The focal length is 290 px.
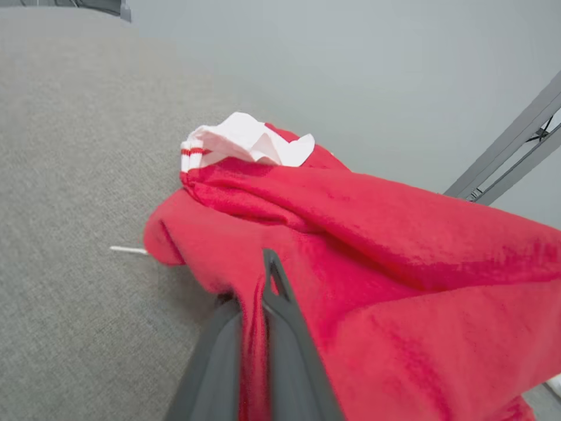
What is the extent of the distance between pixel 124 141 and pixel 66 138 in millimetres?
39

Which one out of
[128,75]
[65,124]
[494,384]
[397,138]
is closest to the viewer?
[494,384]

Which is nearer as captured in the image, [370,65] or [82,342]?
[82,342]

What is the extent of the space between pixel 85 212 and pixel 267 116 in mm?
227

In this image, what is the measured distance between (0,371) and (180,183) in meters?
0.14

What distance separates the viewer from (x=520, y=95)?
0.42 metres

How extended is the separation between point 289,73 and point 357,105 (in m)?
0.16

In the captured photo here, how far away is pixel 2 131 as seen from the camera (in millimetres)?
185

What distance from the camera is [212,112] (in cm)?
29.1

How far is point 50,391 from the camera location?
0.10m

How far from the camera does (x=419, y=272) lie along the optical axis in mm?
173

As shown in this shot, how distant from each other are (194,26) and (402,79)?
1.658ft

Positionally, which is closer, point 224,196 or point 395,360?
point 395,360

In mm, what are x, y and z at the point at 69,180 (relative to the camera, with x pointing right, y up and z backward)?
(-135, 20, -172)

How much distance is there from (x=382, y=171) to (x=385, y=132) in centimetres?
7.2

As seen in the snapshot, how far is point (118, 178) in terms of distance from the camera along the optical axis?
0.19 meters

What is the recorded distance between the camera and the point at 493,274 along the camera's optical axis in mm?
181

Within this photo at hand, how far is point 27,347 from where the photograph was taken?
0.11m

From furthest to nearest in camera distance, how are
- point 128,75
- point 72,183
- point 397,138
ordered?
point 397,138 > point 128,75 > point 72,183

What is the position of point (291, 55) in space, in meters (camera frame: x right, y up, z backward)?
(0.019, 0.304, -0.592)

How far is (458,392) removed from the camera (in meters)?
0.13

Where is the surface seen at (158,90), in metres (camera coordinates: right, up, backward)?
(-0.124, 0.122, -0.289)

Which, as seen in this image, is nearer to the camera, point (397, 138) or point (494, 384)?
point (494, 384)
